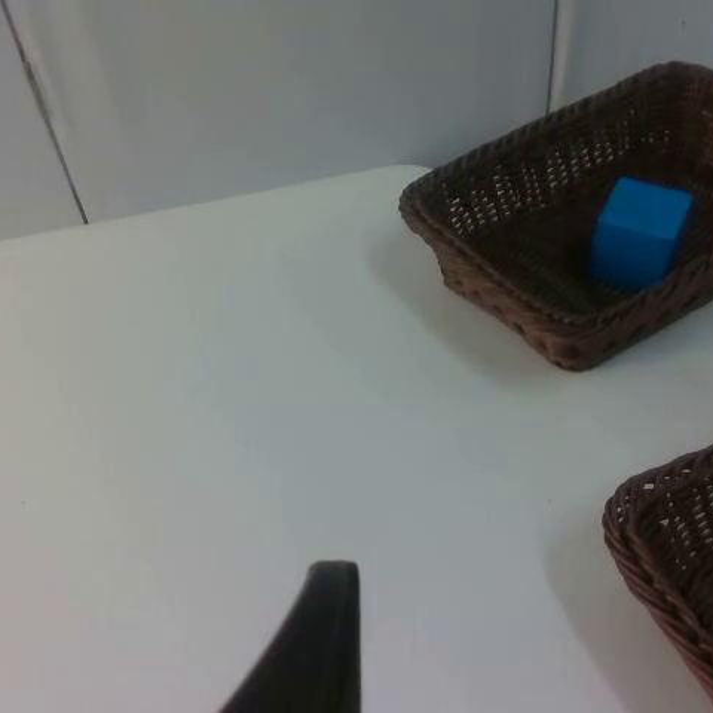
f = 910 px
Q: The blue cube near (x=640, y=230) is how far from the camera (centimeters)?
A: That's 58 centimeters.
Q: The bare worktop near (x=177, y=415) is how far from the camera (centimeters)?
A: That's 60 centimeters.
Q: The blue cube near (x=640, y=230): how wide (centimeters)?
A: That'd be about 5 centimeters.
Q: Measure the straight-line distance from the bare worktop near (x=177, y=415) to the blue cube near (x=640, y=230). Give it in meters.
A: My estimate is 0.32 meters.
